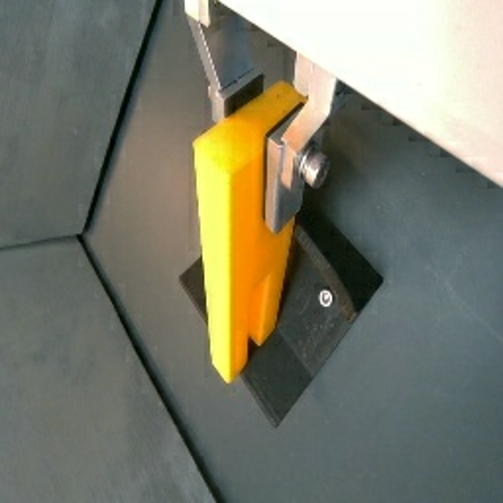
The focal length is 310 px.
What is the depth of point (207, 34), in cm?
11.6
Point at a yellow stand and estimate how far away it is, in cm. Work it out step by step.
Pixel: (244, 264)
Edges: (226, 379), (251, 104)
Apparent span = √((251 - 226)² + (379 - 104)²) = 276 px
Physical span ≈ 15.1 cm
Depth = focal length × physical span / apparent span = 310 × 15.1 / 276 = 17.0 cm
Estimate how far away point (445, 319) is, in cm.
19.1
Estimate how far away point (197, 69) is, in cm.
28.2
